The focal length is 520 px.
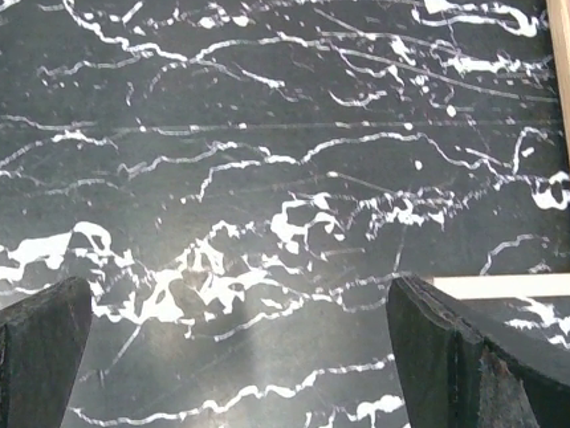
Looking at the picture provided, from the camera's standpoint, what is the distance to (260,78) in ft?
1.07

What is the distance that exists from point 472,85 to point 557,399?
1.107 feet

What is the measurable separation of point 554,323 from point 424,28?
0.726ft

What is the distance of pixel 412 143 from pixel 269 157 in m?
0.10

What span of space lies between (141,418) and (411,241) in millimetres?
192

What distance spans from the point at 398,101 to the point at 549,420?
0.30 m

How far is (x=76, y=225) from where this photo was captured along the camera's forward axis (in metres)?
0.28

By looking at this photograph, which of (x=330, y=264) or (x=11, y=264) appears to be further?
(x=330, y=264)

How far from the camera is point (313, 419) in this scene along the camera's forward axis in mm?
297

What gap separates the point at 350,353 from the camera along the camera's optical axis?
31.1 centimetres

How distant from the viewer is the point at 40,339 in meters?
0.11

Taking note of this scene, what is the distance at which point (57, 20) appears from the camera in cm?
29.8

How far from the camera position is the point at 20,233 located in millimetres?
272

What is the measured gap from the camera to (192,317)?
0.947 ft

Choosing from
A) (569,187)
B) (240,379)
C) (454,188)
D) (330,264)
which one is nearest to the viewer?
(240,379)

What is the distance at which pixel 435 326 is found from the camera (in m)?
0.11

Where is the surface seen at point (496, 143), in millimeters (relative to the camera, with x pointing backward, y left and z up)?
(-368, -147, 49)

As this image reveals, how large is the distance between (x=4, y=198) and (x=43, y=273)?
4.6 centimetres

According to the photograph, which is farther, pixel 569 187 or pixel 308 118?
pixel 569 187

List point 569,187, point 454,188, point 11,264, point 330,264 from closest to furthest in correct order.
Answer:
point 11,264 → point 330,264 → point 454,188 → point 569,187

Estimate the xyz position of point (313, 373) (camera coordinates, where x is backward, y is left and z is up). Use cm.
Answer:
(-30.2, -1.6, -9.3)

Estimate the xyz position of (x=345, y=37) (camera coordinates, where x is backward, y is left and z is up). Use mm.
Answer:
(-349, -40, 117)

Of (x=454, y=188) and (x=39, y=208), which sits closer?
(x=39, y=208)
